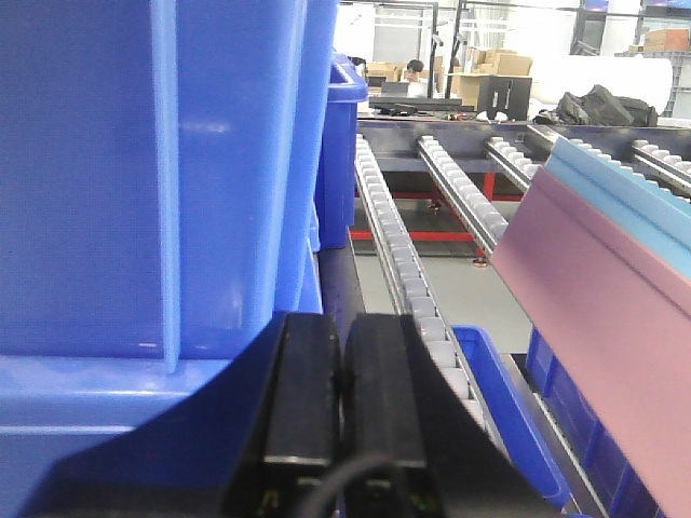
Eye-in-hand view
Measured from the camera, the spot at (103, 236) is 18.1 cm away.
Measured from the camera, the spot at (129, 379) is 19.5 cm away.
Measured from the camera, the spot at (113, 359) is 20.1 cm away.
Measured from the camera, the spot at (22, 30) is 15.2 cm away.
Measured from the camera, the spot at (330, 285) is 51.4 cm away.
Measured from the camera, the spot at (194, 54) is 15.7 cm away.
